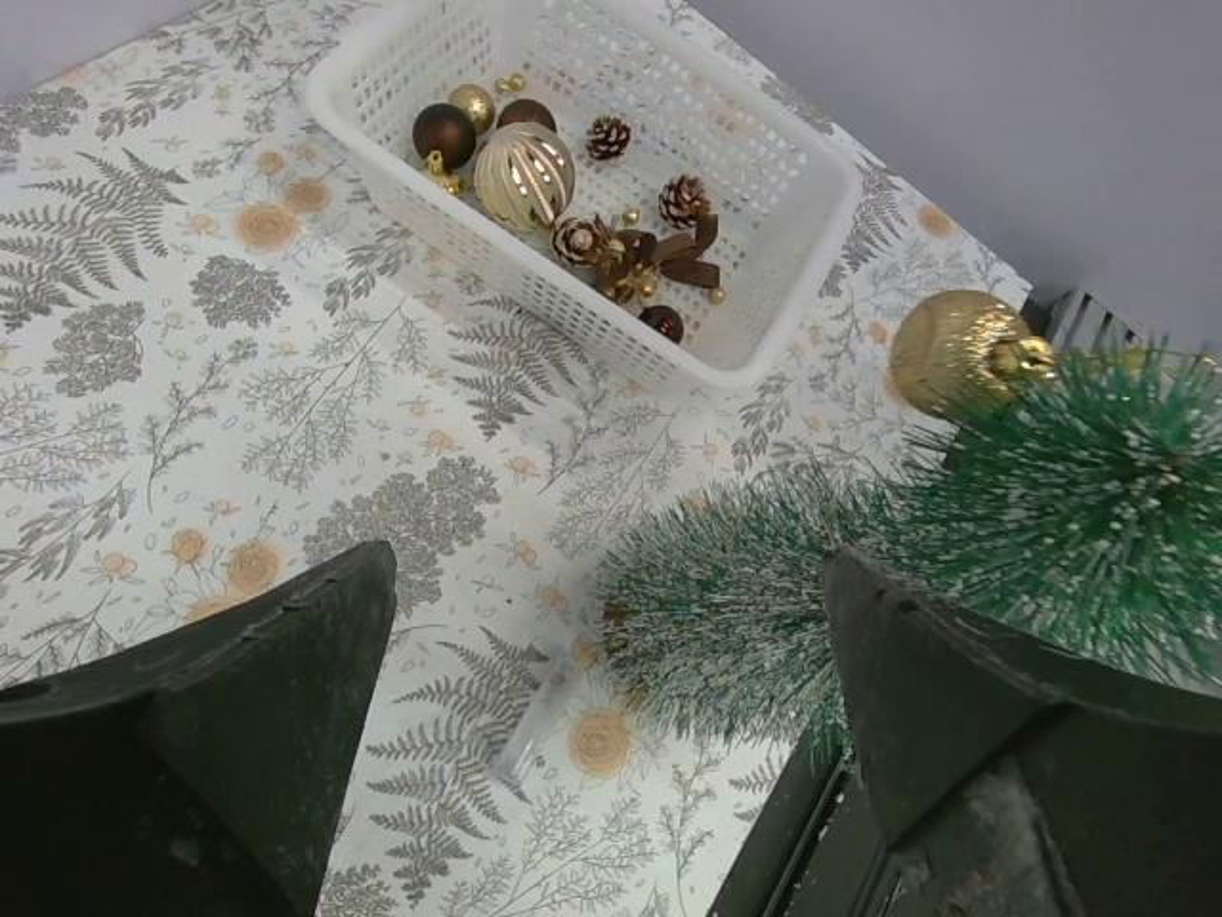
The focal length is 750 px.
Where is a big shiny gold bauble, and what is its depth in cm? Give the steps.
Position in the image: (524, 167)
Endpoints: (486, 146), (563, 208)
Apparent size = √((563 - 486)² + (208 - 146)²) = 99 px
Physical size ≈ 7.0 cm
Distance = focal length · physical size / apparent size = 750 · 7.0 / 99 = 53.0 cm
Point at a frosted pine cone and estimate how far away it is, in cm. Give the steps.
Position in the image: (680, 201)
Endpoints: (672, 180), (694, 225)
Apparent size = √((694 - 672)² + (225 - 180)²) = 50 px
Physical size ≈ 4.0 cm
Distance = focal length · physical size / apparent size = 750 · 4.0 / 50 = 60.0 cm
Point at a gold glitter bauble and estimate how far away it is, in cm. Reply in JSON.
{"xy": [478, 104], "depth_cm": 58.2}
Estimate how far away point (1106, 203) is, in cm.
71.2
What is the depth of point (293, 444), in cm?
48.1
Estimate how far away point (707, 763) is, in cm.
48.6
